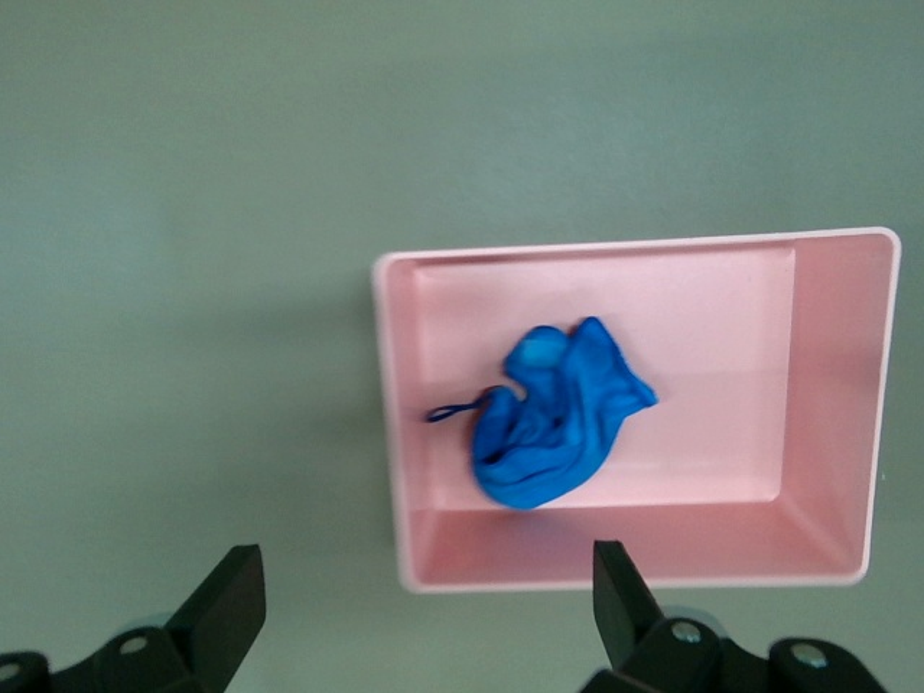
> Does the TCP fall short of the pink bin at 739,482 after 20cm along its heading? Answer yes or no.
yes
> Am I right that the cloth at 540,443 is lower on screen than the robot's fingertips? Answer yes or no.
No.
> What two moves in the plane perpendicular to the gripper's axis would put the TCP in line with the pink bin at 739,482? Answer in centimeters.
The in-plane displacement from the gripper axis to the pink bin at 739,482 amounts to 24.7cm right and 9.0cm down.
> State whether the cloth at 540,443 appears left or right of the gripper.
To bring the tool in line with the cloth at 540,443, nudge it right.
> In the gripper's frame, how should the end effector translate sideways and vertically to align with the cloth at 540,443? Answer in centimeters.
The alignment correction needed for the cloth at 540,443 in the gripper's own frame is 7.3cm right and 4.8cm down.
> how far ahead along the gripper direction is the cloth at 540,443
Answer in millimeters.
Along the tool axis, the cloth at 540,443 sits beyond the tool tip by 276mm.
